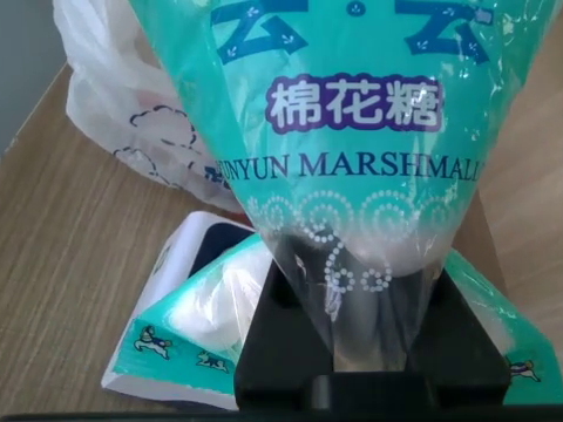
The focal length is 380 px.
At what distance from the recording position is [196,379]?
113mm

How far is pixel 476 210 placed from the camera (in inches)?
19.20

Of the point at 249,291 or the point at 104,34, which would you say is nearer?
the point at 249,291

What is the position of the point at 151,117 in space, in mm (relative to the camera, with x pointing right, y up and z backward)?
(-82, 59, -249)

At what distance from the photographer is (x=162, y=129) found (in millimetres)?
255

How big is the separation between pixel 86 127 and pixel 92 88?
2.7cm

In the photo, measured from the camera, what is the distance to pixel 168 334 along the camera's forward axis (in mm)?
108

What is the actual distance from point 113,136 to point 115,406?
169 mm

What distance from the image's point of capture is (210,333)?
10.3 cm

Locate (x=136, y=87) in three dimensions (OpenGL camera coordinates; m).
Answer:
(-0.087, 0.075, -0.236)

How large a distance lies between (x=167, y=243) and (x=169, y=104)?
8.6cm

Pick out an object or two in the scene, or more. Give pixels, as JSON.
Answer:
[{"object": "marshmallow pack", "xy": [345, 152]}, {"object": "scanner", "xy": [199, 253]}, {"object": "bag", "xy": [136, 106]}]

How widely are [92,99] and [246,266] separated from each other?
214mm

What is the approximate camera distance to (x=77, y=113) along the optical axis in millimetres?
266

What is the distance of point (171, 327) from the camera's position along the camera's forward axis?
4.23 inches

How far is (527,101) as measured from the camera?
0.479 meters
